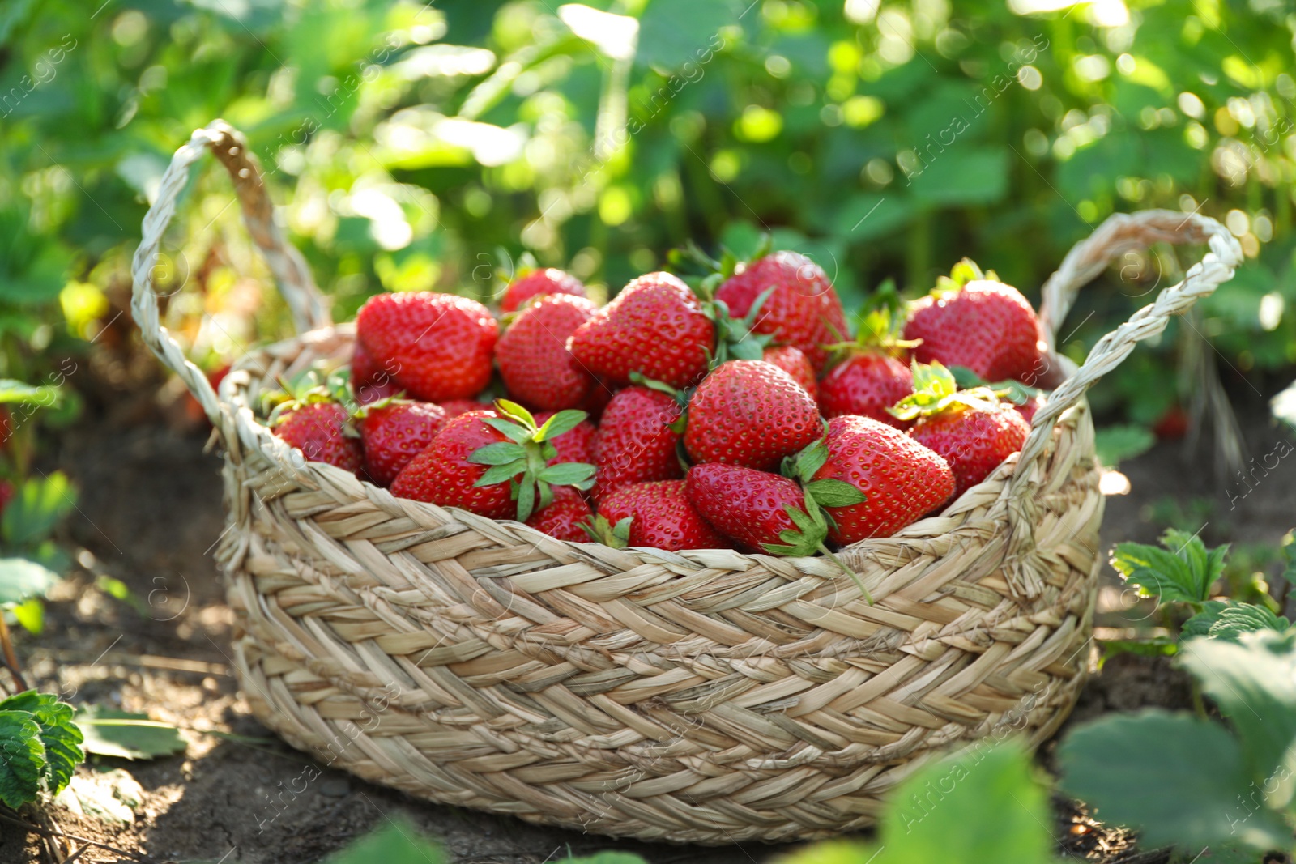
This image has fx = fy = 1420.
Actual length of the woven straw basket near column 654, row 626, please. In metres, please.
Answer: approx. 0.242 metres
Would the ripe red strawberry near column 881, row 478 make it through a 0.02 metres-wide passage? (Y/N)
Answer: N
For this image, determine the depth of the ripe red strawberry near column 881, row 478. In metres, please.
Answer: approx. 0.399 metres
